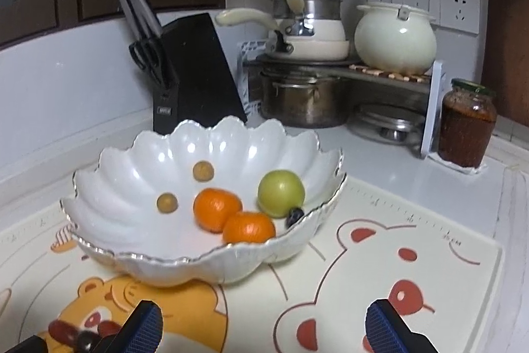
<question>Cutting away the image from the bottom up, is the red sauce jar gone before the green fruit seen at (282, 192)?
(a) no (b) yes</question>
<answer>(a) no</answer>
<question>Looking from the camera, should the label 'the red sauce jar is on the left of the green fruit seen at (282, 192)' be rejected?
(a) yes (b) no</question>
<answer>(a) yes</answer>
<question>Starting your eye at the green fruit seen at (282, 192) in the image and moving it to the red sauce jar, does your gaze move left or right?
(a) right (b) left</question>
<answer>(a) right</answer>
<question>On which side should I place a label so it stays clear of the white scalloped bowl seen at (119, 228), right or left?
(a) left (b) right</question>
<answer>(b) right</answer>
